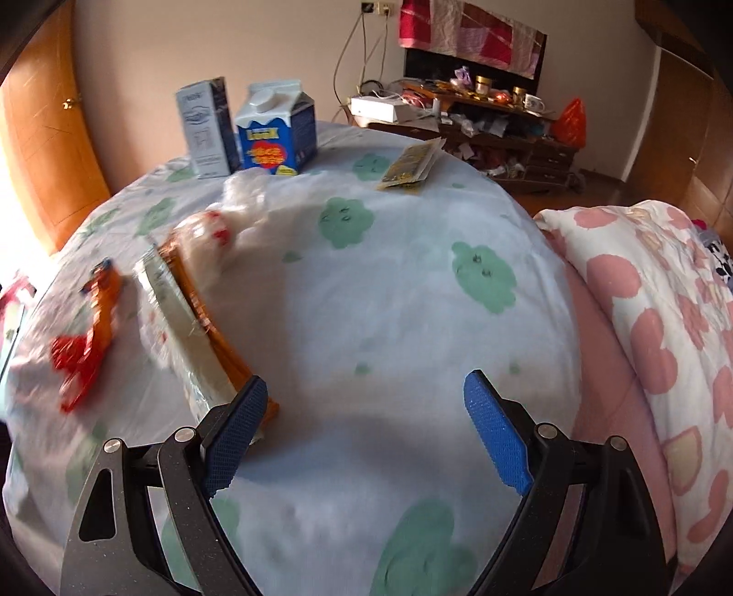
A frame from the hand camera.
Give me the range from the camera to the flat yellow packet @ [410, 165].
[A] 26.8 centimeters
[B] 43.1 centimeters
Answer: A
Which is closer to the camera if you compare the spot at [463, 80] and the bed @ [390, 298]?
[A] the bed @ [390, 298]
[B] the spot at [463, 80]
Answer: A
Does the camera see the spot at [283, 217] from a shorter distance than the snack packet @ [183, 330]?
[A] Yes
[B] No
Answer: B
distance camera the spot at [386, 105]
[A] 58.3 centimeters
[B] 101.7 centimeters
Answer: B
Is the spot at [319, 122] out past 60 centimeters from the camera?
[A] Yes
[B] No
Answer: B
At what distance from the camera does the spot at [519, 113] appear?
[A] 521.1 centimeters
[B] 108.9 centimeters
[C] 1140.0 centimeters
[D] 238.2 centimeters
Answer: B
